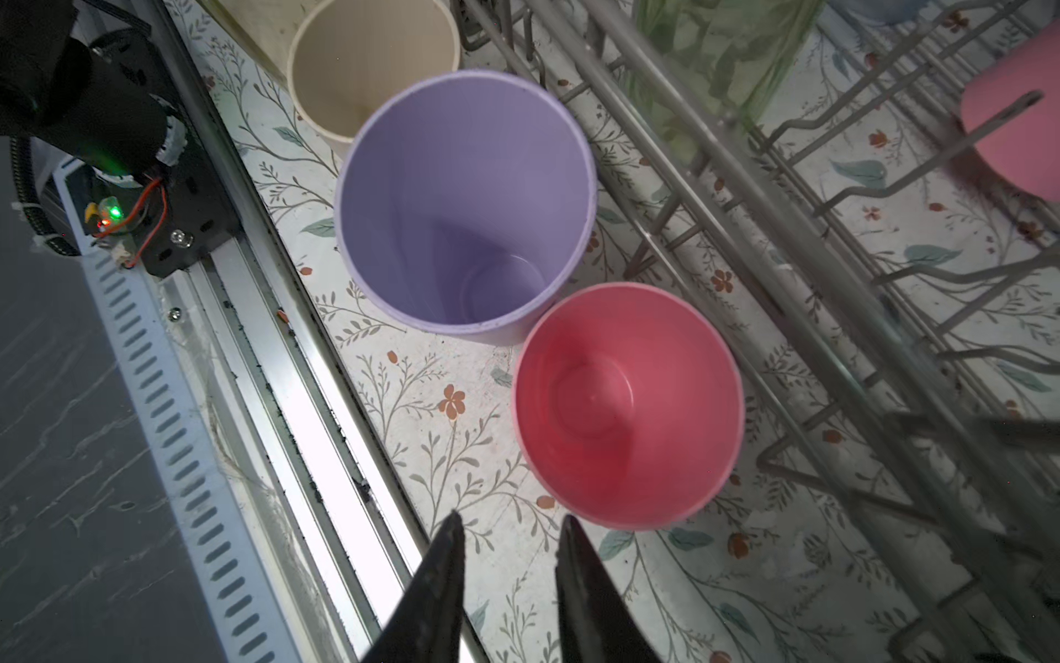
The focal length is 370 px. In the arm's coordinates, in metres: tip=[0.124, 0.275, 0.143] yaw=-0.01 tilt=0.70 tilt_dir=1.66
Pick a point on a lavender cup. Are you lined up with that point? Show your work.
Lavender cup: pixel (464, 200)
Where the gripper would land if it went straight down: (525, 464)
Error right in the picture ≈ -0.026 m
Error up in the picture ≈ 0.126 m
Picture right, in the arm's axes = (cos(yaw), sin(yaw)) = (cos(-0.01), sin(-0.01)) = (1.000, -0.010)
Picture up, in the arm's axes = (-sin(yaw), cos(yaw)) = (0.010, 1.000)
Move = error right × picture right + error up × picture up = -0.026 × (1.000, -0.010) + 0.126 × (0.010, 1.000) = (-0.025, 0.126) m
New position = tip + move = (0.124, 0.275) + (-0.025, 0.126) = (0.099, 0.401) m
Length of the move = √((-0.025)² + 0.126²) = 0.128 m
Lined up (within 0.02 m)? 0.128 ≥ 0.02, so no
